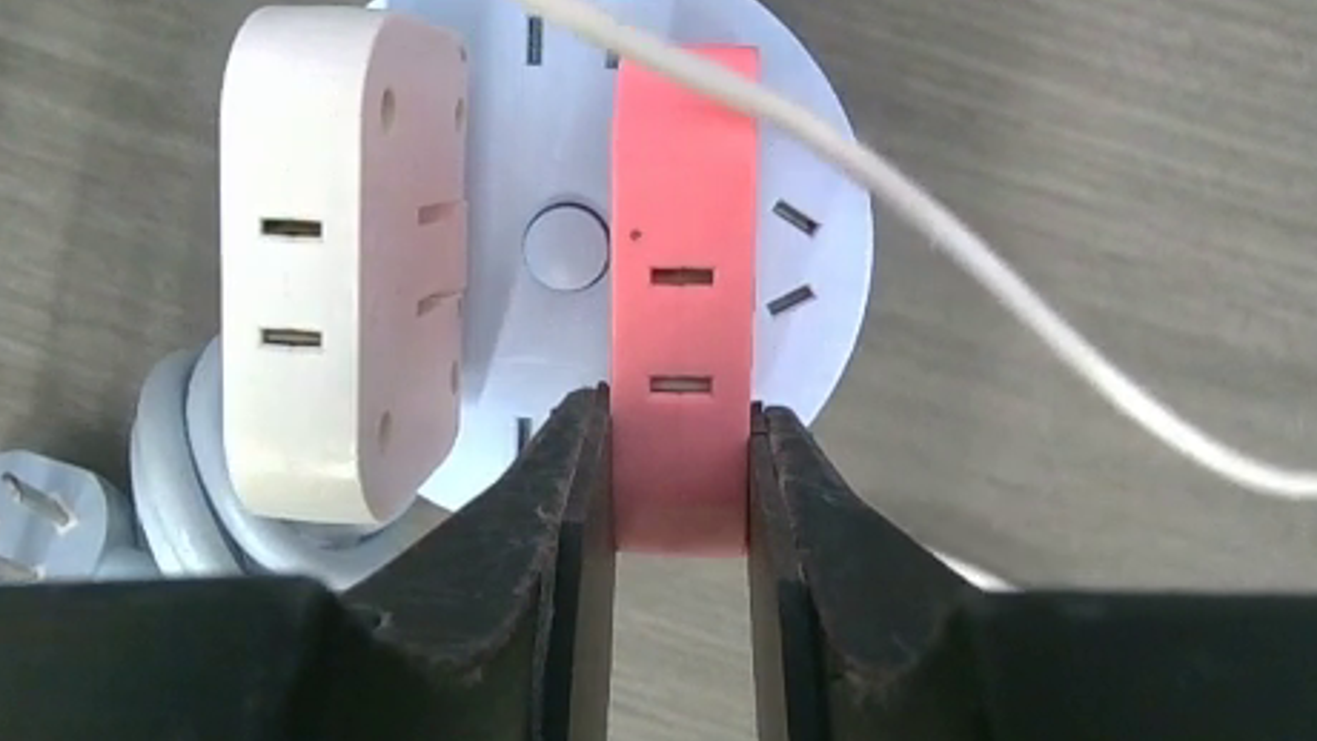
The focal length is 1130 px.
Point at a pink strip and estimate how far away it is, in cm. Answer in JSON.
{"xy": [688, 155], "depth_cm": 12.4}
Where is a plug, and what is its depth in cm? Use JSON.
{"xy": [344, 101], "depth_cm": 12.4}
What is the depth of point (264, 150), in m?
0.124
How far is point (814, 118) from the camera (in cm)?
17.2
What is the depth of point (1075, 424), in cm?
21.3
